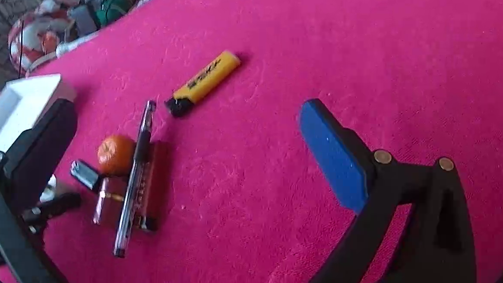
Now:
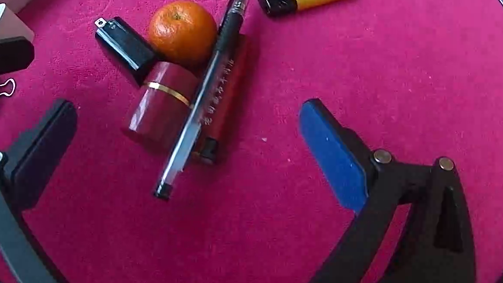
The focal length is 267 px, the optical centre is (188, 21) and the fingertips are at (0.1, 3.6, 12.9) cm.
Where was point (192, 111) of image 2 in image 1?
[124, 203]
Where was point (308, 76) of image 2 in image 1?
[209, 150]
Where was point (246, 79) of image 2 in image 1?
[167, 169]
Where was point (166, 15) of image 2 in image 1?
[101, 149]
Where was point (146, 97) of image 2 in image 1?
[99, 203]
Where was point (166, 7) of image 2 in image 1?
[101, 144]
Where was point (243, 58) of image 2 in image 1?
[156, 157]
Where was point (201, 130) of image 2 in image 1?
[135, 212]
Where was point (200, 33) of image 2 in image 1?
[120, 155]
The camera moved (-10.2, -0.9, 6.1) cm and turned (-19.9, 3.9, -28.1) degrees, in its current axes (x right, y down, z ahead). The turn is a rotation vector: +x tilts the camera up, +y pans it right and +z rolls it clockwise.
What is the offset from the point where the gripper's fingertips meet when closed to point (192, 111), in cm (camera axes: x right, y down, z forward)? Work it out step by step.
Match in image 1: (124, 203)
Lens distortion: too large to triangulate
Depth ≈ 12.4 cm
Right of the camera = (x − centre x) × depth / focal length = (192 − 188) × 12.4 / 267 = 0.2 cm
Down from the camera = (y − centre y) × depth / focal length = (111 − 21) × 12.4 / 267 = 4.2 cm
From the fingertips = (right, down, depth) − fingertips = (0.2, 4.2, 12.4) − (0.1, 3.6, 12.9) = (0.1, 0.6, -0.5) cm
Would the fingertips close on that exact spot? yes
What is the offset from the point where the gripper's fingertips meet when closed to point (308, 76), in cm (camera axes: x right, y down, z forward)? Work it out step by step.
Match in image 1: (209, 150)
Lens distortion: too large to triangulate
Depth ≈ 14.8 cm
Right of the camera ≈ 7.3 cm
Down from the camera ≈ 3.3 cm
From the fingertips = (right, down, depth) − fingertips = (7.3, 3.3, 14.8) − (0.1, 3.6, 12.9) = (7.2, -0.3, 1.9) cm
Would the fingertips close on that exact spot? no
